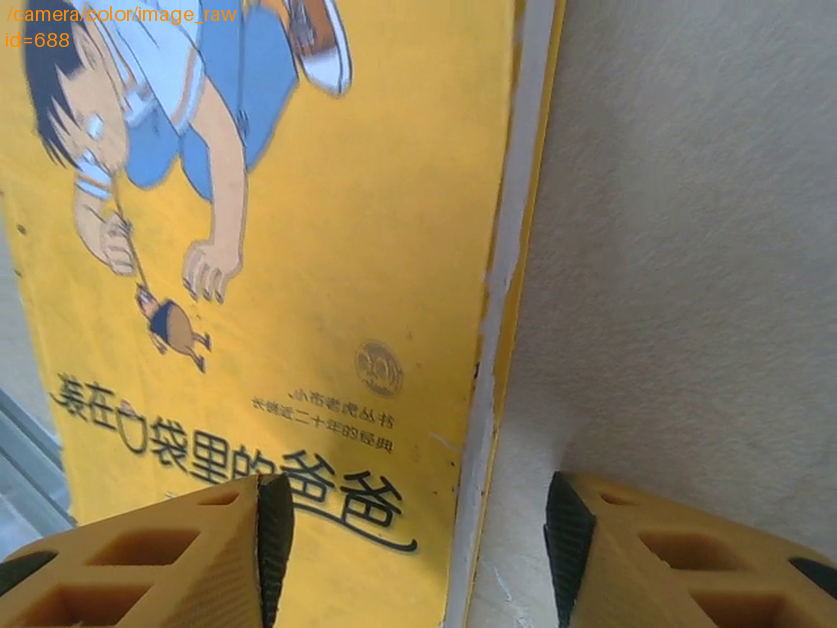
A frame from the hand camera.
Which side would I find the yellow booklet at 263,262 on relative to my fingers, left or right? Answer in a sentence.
In this image, the yellow booklet at 263,262 sits on the gripper's left.
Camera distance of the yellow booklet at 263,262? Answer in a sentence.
The yellow booklet at 263,262 sits 87mm from the camera.
